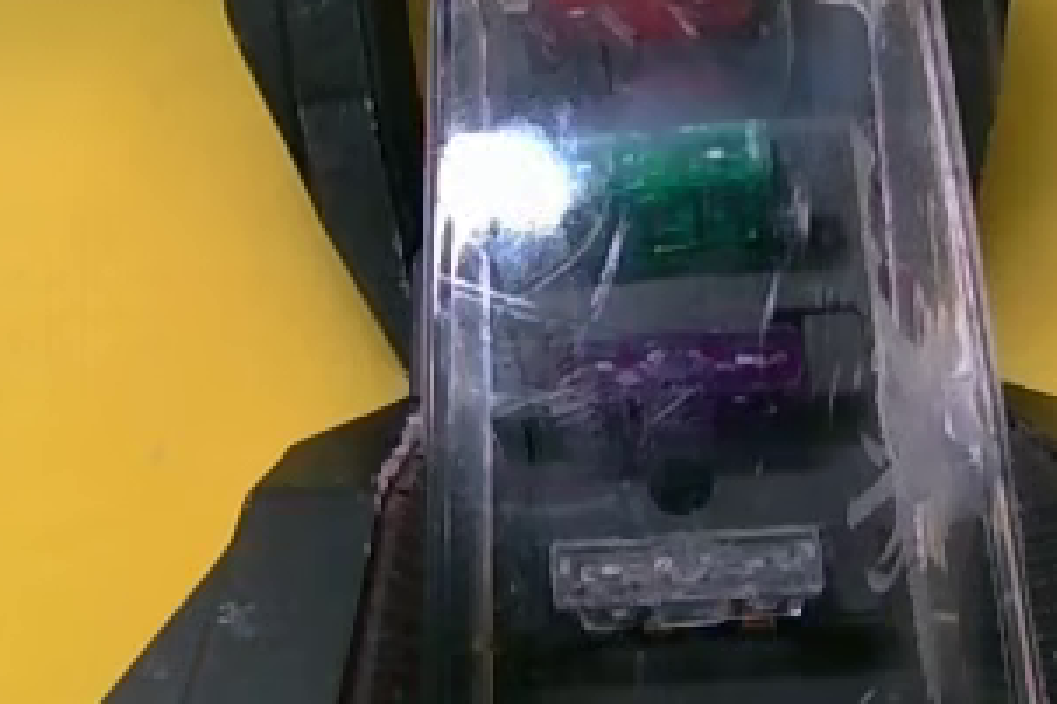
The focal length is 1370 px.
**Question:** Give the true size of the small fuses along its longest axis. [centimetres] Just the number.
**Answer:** 1.7

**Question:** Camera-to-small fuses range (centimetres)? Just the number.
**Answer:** 8.5

